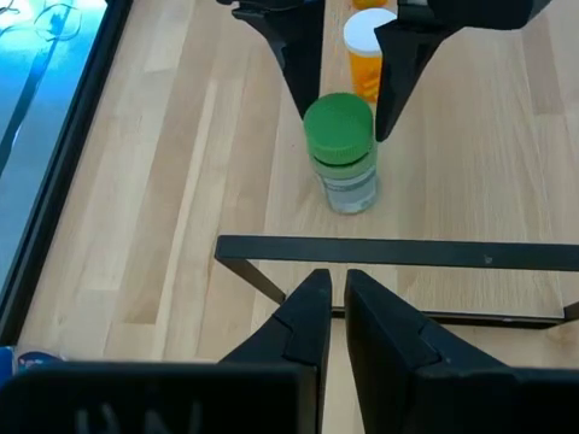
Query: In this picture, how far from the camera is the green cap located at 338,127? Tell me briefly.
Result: The distance between the lens and the green cap located at 338,127 is 24.0 centimetres.
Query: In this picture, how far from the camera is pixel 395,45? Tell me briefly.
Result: The distance between the lens and pixel 395,45 is 19.0 centimetres.
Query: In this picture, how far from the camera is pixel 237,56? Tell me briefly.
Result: The distance between the lens and pixel 237,56 is 48.4 centimetres.
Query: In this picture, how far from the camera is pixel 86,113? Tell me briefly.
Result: The distance between the lens and pixel 86,113 is 49.1 centimetres.
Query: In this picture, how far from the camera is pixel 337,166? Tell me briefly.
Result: The distance between the lens and pixel 337,166 is 24.9 centimetres.
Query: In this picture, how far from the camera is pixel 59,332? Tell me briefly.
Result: The distance between the lens and pixel 59,332 is 38.8 centimetres.
